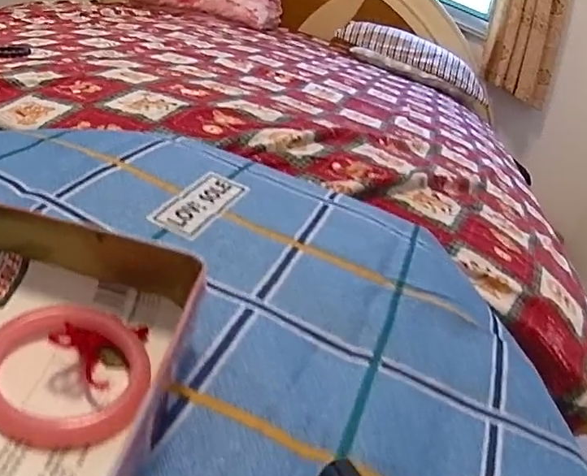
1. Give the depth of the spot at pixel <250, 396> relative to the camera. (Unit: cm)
The spot at pixel <250, 396> sits about 22.8 centimeters away.
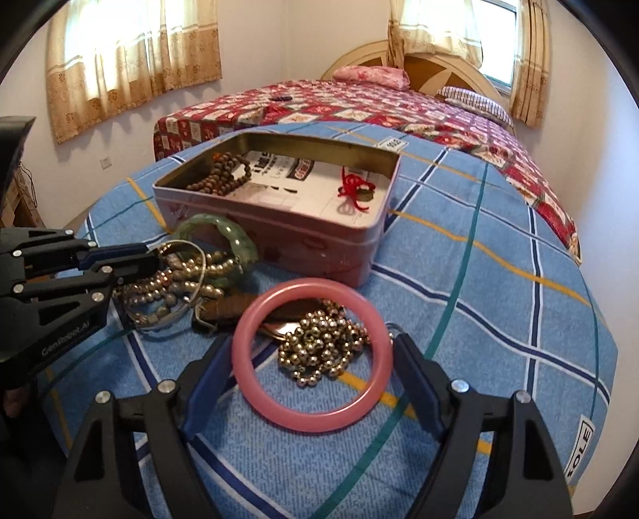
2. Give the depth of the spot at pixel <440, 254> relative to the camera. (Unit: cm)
The spot at pixel <440, 254> sits about 18.0 centimeters away.
